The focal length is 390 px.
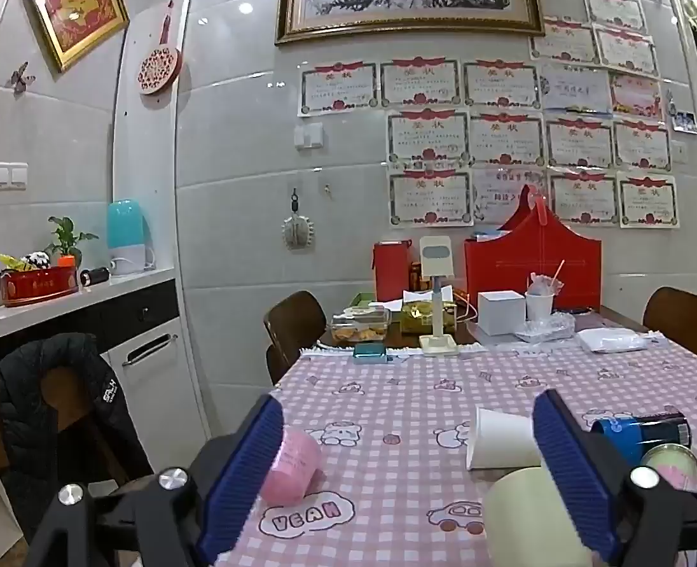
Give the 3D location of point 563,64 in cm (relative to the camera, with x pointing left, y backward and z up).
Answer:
(-72.7, -107.9, 79.5)

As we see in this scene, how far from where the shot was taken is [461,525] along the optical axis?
0.30 m

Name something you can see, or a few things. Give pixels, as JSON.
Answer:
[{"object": "jacket-draped chair", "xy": [54, 398]}]

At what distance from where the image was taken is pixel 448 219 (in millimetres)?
1249

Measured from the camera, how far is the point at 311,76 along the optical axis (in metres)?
1.25

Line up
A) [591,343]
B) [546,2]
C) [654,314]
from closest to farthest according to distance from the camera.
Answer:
[591,343] → [654,314] → [546,2]

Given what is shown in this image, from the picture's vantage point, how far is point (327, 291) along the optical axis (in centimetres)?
136.7

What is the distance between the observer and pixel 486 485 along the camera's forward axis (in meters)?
0.35

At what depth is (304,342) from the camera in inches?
38.27

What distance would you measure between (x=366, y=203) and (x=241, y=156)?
50.1cm

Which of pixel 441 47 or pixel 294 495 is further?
pixel 441 47

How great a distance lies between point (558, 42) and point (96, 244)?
185.7 centimetres

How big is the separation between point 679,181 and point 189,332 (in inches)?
79.79

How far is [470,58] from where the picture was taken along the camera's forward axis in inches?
45.02

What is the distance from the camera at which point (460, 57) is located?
1150 mm

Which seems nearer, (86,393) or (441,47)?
(86,393)

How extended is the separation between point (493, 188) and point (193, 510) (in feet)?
4.25

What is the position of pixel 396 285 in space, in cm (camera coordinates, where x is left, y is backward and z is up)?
(-14.1, -114.9, -0.6)
